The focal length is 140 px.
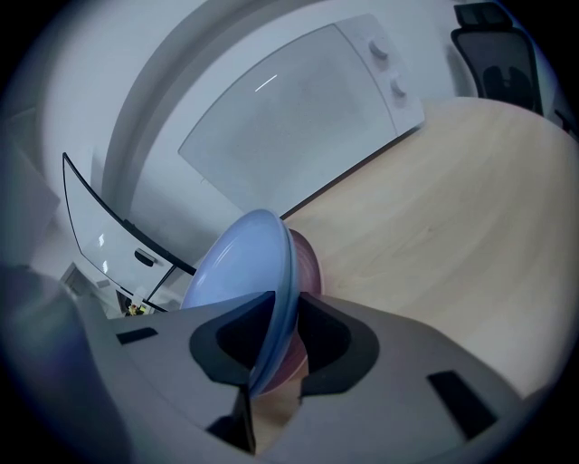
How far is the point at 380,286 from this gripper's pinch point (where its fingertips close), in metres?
0.101

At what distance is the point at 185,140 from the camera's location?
7.20 inches

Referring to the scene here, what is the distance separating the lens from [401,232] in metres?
0.128

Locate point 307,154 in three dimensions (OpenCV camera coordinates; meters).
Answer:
(0.037, -0.126, 0.219)

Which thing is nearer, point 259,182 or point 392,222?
point 392,222

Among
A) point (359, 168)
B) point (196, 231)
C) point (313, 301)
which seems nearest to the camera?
point (313, 301)

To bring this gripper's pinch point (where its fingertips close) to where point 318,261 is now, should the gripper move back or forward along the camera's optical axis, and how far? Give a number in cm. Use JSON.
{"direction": "forward", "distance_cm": 7.5}

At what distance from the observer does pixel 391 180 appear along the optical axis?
17.5 centimetres

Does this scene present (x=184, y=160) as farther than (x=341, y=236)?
Yes

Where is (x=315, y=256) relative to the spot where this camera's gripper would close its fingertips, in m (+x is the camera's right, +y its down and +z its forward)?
(0.049, -0.011, 0.084)

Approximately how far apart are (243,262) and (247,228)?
0.160 ft

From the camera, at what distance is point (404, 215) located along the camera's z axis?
135mm

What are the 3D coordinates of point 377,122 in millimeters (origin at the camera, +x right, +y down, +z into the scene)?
(165, -188, 182)

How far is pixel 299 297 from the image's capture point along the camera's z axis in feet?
0.312

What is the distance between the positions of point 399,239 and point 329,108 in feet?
0.712

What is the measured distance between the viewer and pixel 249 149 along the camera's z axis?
0.207 metres

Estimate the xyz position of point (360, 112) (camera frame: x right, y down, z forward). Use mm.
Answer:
(127, -194, 175)

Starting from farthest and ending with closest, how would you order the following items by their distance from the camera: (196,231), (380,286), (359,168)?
1. (196,231)
2. (359,168)
3. (380,286)

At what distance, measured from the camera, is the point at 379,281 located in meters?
0.117

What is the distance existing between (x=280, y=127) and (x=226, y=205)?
0.622 m

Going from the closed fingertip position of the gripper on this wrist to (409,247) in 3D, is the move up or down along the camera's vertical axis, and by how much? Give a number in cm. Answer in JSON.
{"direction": "up", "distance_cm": 3.1}

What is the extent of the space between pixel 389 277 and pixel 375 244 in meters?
0.043

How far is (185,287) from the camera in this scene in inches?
50.42

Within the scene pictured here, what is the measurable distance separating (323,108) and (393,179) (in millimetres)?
158

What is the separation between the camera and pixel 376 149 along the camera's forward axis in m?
0.211

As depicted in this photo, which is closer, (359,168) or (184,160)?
(359,168)

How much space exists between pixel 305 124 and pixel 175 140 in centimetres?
68.3
